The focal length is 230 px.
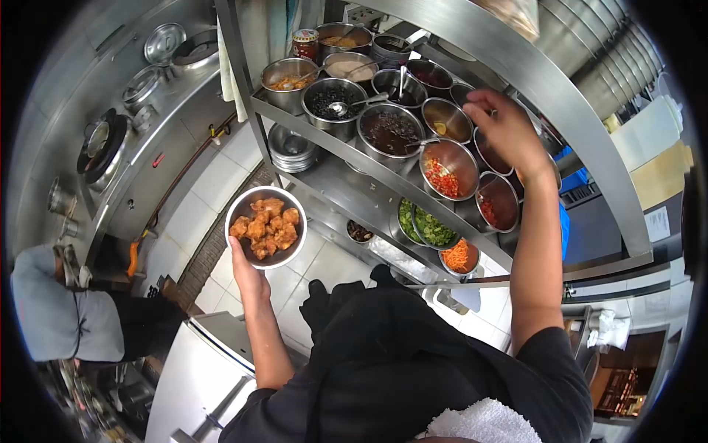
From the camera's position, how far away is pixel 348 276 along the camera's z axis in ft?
4.612

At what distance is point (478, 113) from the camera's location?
0.827ft

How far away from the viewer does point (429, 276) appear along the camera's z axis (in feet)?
3.198

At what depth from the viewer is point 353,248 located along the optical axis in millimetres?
1316

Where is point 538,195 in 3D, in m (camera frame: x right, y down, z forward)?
(0.230, -0.036, 0.210)

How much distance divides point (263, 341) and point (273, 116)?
459mm

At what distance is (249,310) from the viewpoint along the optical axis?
38.1 centimetres

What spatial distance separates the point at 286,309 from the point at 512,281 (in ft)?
4.460

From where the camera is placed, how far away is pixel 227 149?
1.582 metres

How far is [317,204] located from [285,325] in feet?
2.757

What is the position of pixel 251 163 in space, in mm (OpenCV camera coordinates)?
(-784, -470, 1594)

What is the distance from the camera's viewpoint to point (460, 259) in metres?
0.711

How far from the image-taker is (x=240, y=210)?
44.9cm

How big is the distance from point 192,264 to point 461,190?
1.746 metres

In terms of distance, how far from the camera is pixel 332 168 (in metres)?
0.769

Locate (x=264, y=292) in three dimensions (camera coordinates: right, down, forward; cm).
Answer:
(-17.7, 13.5, 41.4)
